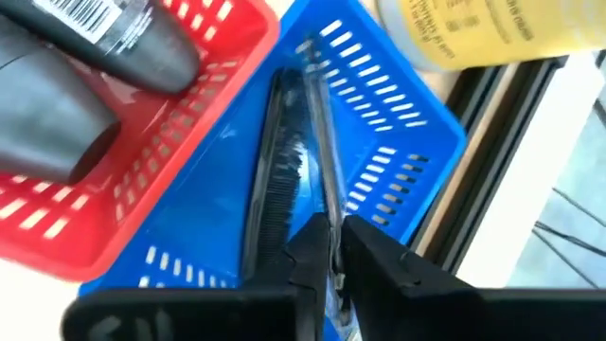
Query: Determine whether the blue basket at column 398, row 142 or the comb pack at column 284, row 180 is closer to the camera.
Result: comb pack
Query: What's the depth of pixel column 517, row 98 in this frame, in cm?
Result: 25.5
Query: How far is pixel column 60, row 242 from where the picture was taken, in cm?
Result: 10.2
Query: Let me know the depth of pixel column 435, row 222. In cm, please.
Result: 25.0
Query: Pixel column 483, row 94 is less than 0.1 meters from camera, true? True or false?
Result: false
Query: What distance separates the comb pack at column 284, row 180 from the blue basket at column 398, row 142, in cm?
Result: 8.7
